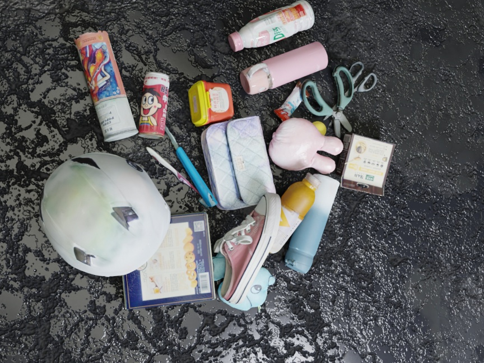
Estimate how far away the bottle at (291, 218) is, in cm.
111.4
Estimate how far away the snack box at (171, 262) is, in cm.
105.4
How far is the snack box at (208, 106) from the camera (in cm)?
110.0
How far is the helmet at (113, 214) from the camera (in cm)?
95.8
